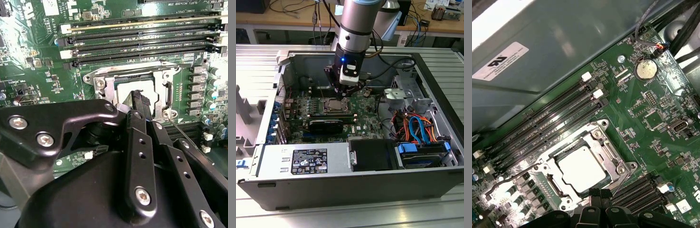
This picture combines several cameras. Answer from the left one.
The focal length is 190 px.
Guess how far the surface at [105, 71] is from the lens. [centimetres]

19.2 centimetres.

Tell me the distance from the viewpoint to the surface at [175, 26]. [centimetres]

17.8 centimetres.

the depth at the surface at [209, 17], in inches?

6.8 inches.

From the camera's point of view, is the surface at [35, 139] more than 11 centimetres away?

No.

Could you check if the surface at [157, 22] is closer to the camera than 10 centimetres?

No.

